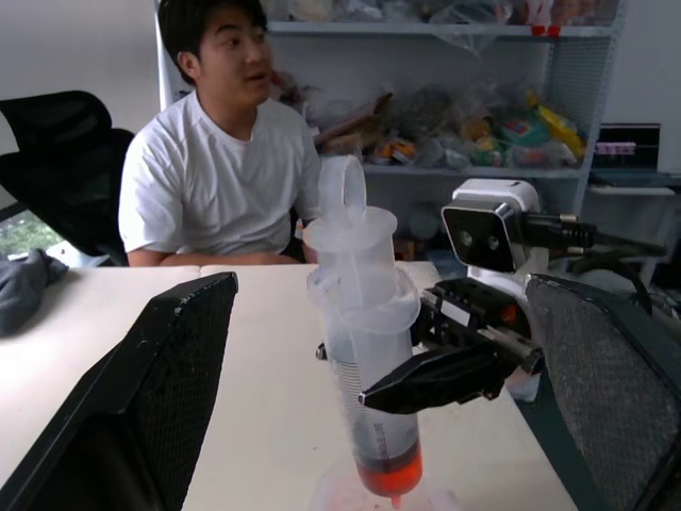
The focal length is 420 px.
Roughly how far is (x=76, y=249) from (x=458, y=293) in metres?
1.075

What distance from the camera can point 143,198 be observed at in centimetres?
84.2

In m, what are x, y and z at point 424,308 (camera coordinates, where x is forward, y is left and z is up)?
(0.264, -0.052, -0.031)

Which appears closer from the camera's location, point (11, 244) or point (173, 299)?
point (173, 299)

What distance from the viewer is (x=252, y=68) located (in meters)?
0.814

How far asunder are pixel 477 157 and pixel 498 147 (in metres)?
0.091

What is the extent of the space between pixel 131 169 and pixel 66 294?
35.2cm

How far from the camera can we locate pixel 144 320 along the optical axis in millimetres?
72

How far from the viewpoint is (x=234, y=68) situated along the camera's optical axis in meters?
0.807

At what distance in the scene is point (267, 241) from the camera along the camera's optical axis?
1049mm

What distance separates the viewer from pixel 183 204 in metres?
0.897

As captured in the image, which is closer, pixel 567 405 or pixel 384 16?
pixel 567 405

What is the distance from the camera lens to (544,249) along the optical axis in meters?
0.236

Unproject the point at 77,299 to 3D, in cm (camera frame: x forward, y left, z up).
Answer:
(56.5, 36.2, -5.5)

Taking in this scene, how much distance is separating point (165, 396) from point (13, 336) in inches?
21.97

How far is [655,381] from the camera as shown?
61 millimetres

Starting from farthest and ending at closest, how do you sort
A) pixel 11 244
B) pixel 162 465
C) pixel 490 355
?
1. pixel 11 244
2. pixel 490 355
3. pixel 162 465

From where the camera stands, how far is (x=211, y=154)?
891 mm

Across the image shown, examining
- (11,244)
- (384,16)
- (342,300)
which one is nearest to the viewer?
(342,300)

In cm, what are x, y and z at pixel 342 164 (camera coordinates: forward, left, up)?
(17.1, 0.0, 3.9)

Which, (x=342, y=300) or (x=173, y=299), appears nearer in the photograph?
(x=173, y=299)

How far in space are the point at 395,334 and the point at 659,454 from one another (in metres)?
0.132
